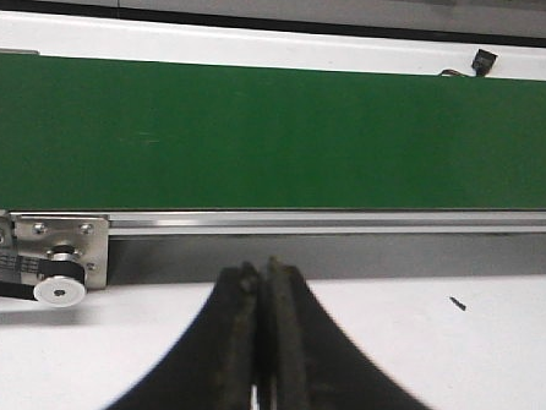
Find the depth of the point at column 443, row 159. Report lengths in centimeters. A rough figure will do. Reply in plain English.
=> The distance between the lens and the point at column 443, row 159 is 42 centimeters.
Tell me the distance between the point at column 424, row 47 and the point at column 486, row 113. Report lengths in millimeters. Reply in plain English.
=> The real-world distance between the point at column 424, row 47 and the point at column 486, row 113 is approximately 225 millimeters.
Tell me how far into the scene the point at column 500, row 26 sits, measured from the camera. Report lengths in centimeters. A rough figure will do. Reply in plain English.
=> In this image, the depth of the point at column 500, row 26 is roughly 69 centimeters.
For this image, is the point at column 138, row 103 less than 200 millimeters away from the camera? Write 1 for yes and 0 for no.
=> 0
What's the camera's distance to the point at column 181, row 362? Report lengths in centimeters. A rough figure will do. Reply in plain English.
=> The range from the camera to the point at column 181, row 362 is 8 centimeters.
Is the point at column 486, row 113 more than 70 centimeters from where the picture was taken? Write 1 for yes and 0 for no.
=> 0
